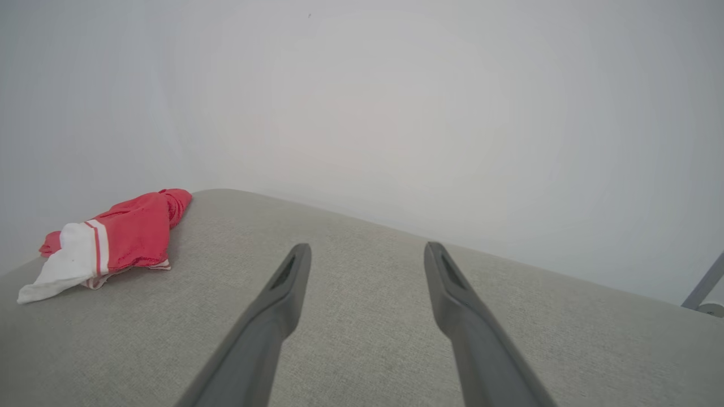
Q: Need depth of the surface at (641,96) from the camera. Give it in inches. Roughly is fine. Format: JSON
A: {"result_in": 15}
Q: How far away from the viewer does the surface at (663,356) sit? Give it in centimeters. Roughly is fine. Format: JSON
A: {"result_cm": 25}
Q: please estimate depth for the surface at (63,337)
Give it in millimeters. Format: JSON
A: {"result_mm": 286}
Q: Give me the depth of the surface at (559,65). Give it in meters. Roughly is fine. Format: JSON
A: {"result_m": 0.41}
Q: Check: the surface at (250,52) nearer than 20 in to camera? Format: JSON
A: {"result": false}
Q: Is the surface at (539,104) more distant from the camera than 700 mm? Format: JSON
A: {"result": false}
